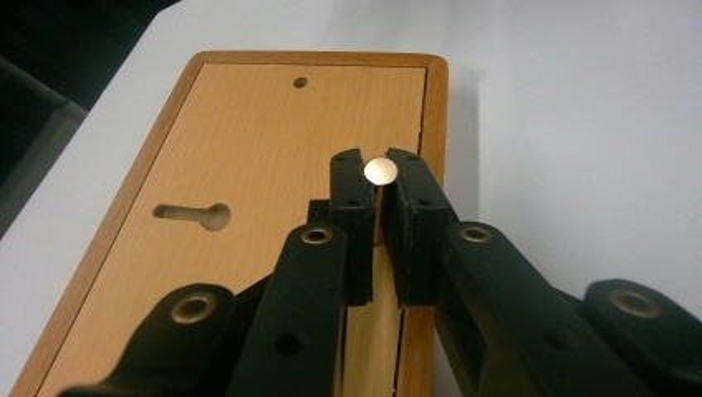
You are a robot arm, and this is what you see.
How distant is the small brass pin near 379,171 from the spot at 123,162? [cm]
Roughly 28.6cm.
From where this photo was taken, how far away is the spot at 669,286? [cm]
Estimated at 9.5cm.
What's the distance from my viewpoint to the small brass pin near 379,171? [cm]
9.4cm, roughly.
